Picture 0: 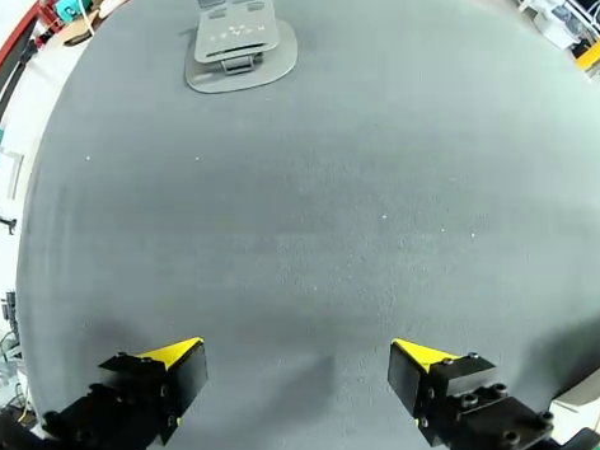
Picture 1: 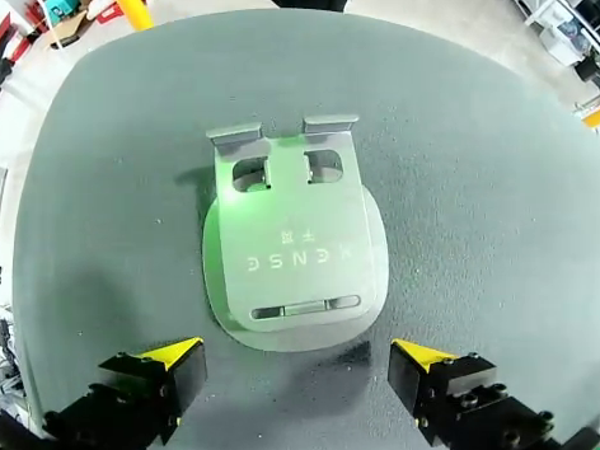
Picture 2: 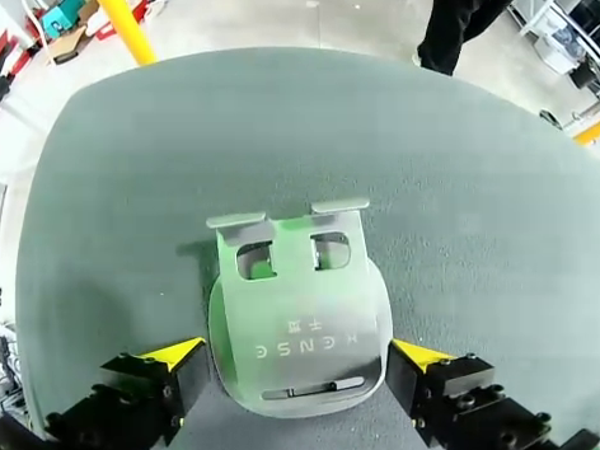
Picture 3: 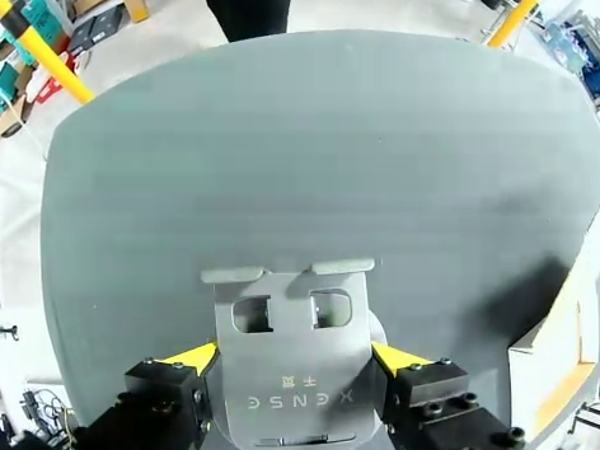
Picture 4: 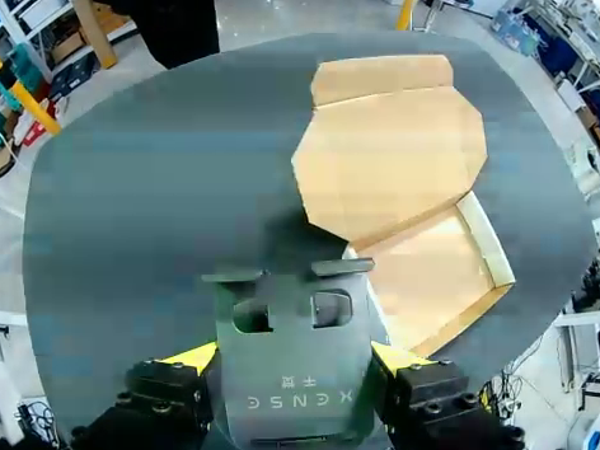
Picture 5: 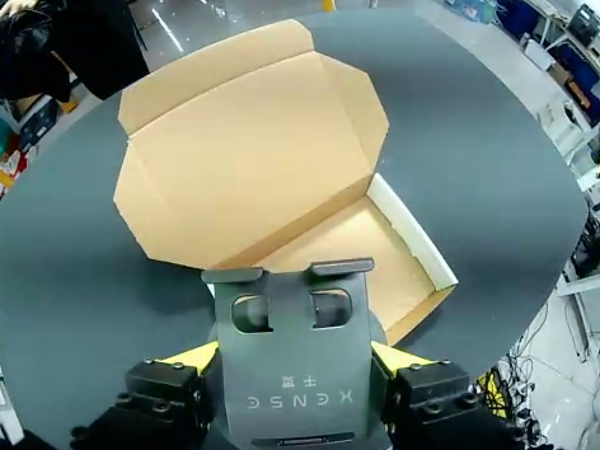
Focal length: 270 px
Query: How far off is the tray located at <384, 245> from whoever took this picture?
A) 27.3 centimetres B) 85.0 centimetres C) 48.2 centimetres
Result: A
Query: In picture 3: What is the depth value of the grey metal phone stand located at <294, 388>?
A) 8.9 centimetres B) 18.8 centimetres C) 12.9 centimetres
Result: A
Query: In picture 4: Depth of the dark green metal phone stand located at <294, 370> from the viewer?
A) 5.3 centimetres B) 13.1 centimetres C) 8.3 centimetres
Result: C
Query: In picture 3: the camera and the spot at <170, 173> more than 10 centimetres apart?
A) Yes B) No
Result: A
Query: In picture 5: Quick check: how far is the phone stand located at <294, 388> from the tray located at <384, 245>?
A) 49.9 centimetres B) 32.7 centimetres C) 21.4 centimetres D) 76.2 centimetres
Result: C
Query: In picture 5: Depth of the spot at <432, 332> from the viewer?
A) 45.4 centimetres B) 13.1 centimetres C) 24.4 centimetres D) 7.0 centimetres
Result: C
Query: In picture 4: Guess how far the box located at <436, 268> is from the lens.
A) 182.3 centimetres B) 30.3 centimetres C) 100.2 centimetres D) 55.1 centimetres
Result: B
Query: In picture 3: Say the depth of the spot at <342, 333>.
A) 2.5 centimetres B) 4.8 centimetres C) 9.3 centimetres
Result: C
